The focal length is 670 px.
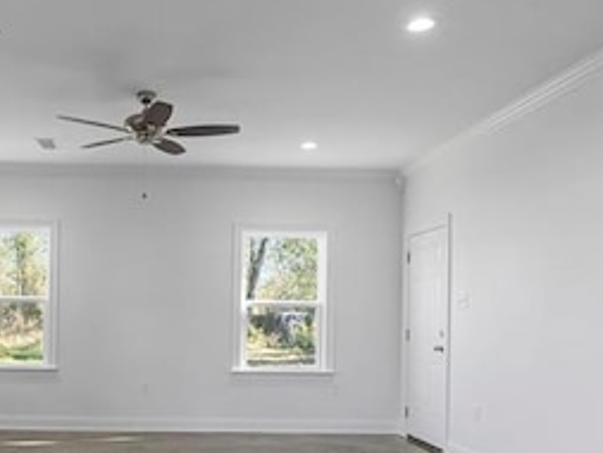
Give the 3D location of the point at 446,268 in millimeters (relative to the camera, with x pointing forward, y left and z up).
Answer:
(6552, -1260, -423)

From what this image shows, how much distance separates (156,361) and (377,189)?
3023 millimetres

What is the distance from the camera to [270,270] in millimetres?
7435

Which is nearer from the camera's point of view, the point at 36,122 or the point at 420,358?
the point at 36,122

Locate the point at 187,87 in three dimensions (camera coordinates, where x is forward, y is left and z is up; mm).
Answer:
(4681, 811, 931)

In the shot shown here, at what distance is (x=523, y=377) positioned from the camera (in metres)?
5.17

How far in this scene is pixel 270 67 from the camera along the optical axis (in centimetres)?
445

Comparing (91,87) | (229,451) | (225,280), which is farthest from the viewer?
(225,280)

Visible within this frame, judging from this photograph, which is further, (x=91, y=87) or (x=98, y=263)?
(x=98, y=263)

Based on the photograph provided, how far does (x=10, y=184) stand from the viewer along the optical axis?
680cm

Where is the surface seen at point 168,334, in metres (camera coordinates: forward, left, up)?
(7.01, 1.45, -1.17)

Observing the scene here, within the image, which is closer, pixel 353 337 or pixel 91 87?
pixel 91 87

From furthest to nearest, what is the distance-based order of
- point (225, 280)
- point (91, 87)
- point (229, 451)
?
point (225, 280) → point (229, 451) → point (91, 87)

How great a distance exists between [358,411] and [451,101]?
3.52 meters

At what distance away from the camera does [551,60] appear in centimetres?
461

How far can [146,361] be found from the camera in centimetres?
692

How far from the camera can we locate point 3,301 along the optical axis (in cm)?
671

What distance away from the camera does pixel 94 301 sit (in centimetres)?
687

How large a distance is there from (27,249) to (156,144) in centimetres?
281

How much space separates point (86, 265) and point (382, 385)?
344cm

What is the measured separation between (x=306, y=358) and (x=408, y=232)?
1706 mm

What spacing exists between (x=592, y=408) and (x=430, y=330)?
2420 mm

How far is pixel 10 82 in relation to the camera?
438 centimetres
